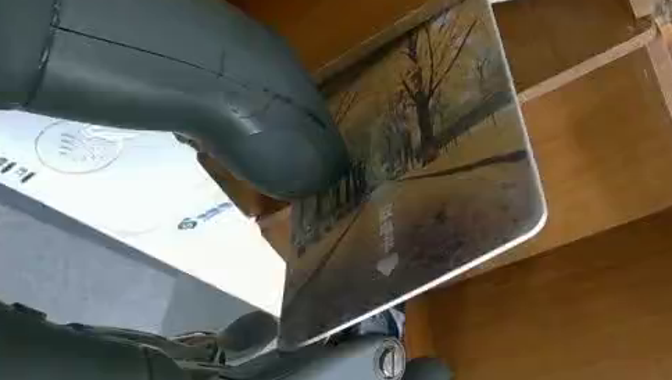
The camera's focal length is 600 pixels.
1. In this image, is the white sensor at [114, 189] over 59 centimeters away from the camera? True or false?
false
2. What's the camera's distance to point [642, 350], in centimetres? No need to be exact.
around 18 centimeters
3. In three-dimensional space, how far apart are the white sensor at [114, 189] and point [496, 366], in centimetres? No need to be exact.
around 17 centimeters
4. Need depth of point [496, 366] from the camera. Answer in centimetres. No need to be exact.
around 20 centimeters
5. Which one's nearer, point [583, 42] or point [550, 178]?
point [583, 42]
